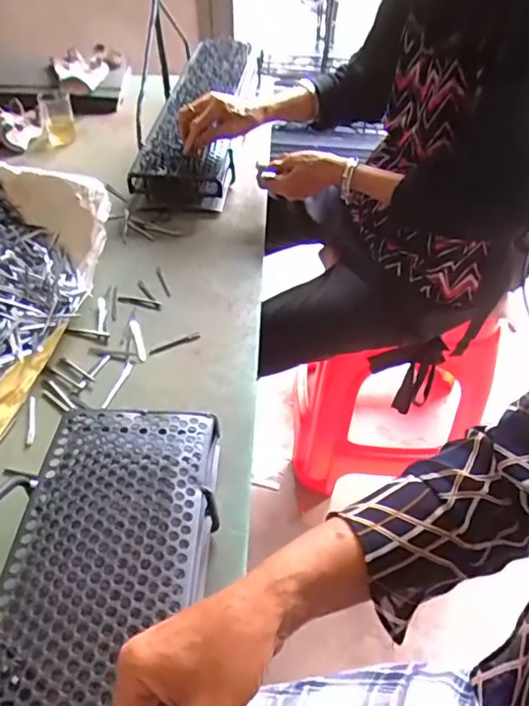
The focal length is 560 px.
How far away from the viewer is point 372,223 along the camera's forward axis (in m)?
0.90

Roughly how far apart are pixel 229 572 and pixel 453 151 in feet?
2.00

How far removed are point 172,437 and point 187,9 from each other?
2033 mm

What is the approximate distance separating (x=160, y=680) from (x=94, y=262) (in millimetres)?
591

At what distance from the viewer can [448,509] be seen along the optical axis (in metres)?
0.36

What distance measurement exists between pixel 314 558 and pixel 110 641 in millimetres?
166

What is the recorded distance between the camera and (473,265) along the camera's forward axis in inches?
31.95

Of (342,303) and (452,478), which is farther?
(342,303)

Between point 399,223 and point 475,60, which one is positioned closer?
point 475,60

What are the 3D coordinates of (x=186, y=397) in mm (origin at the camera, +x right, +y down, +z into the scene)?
(-91, 51, 655)

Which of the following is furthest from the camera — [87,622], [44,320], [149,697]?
[44,320]

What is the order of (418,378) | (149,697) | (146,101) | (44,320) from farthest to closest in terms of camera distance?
(146,101) > (418,378) > (44,320) > (149,697)

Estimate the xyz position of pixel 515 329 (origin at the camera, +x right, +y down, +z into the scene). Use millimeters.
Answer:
(435, -41, 971)

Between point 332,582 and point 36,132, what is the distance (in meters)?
1.11

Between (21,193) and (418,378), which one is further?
(418,378)

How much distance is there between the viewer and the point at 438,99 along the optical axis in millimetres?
705

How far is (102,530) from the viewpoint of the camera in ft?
1.44

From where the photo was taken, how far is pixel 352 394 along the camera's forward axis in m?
1.09

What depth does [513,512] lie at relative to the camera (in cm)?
36.2

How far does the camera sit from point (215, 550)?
516 mm

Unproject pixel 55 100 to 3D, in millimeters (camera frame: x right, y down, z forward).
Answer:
(-408, -493, 1096)

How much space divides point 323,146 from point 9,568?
192.4 centimetres

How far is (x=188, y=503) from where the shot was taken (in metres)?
0.46
